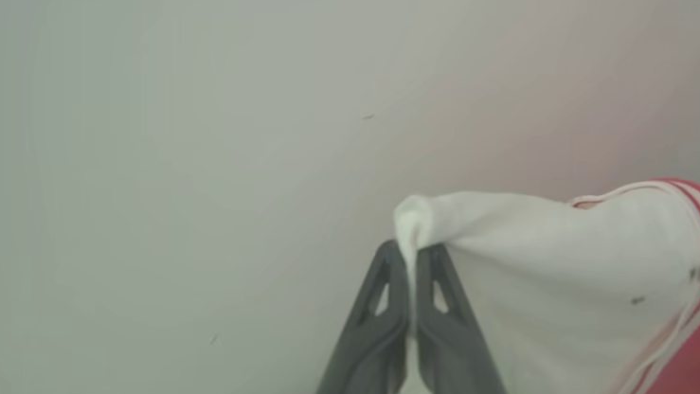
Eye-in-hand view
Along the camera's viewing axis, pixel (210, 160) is 0.370 meters out.
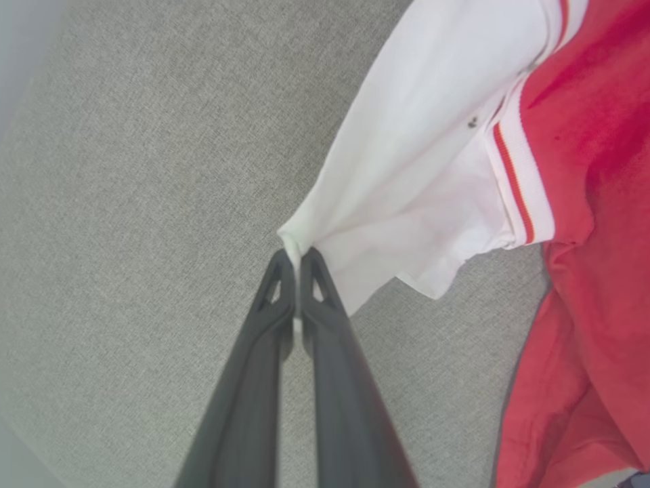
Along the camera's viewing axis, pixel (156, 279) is 0.223 meters out.
